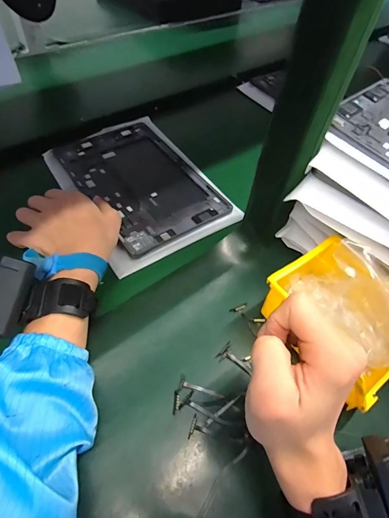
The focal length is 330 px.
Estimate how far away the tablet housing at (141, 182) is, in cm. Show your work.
Edge pixels: (52, 151), (231, 210)
Physical size ≈ 28.5 cm
Size in the image = sqrt((231 - 52)^2 + (210 - 151)^2) = 188 px
Depth = focal length * physical size / size in the image = 330 * 28.5 / 188 = 50.0 cm
